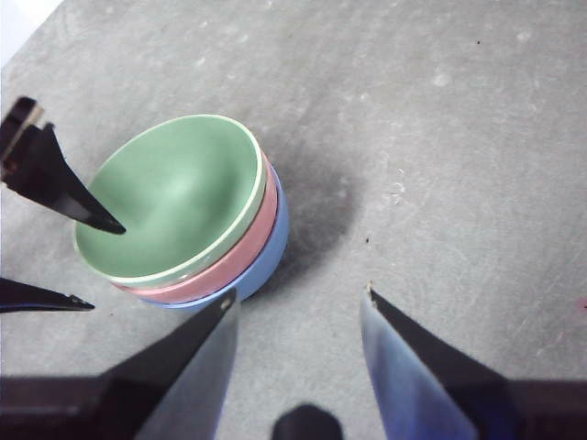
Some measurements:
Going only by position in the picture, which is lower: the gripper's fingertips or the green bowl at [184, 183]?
the gripper's fingertips
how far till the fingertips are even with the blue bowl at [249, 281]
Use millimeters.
155 mm
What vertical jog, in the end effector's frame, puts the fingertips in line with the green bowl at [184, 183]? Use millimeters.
34 mm down
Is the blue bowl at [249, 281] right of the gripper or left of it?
left
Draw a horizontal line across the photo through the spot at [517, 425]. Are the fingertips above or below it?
above
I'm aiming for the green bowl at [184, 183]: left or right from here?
left
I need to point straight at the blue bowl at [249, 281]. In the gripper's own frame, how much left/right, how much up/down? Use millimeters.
37 mm left and 77 mm down
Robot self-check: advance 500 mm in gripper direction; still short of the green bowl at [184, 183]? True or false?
false
